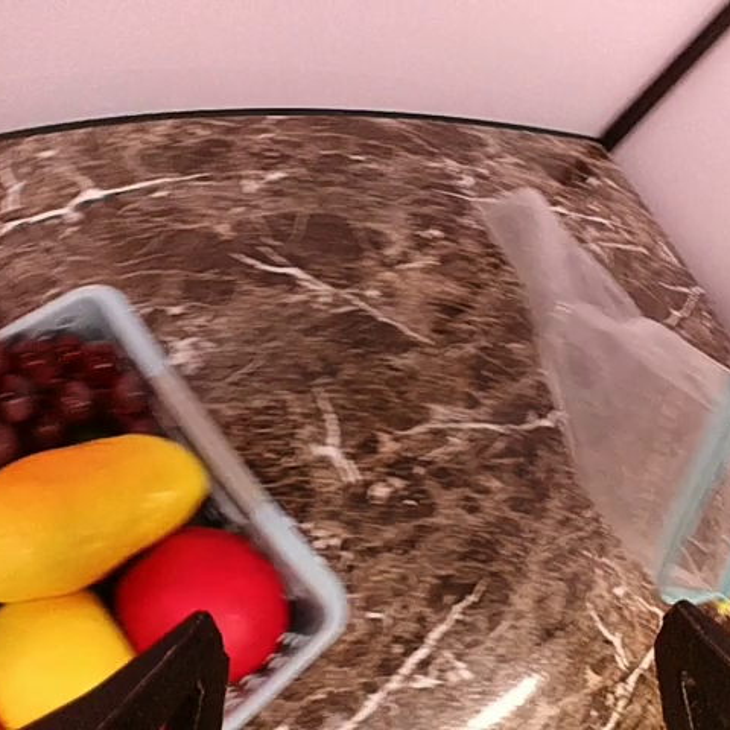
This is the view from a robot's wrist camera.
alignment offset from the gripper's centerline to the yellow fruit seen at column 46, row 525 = 14.4 cm to the left / 2.7 cm down
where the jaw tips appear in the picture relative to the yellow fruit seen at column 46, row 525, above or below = below
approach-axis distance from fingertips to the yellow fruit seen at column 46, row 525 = 5.0 cm
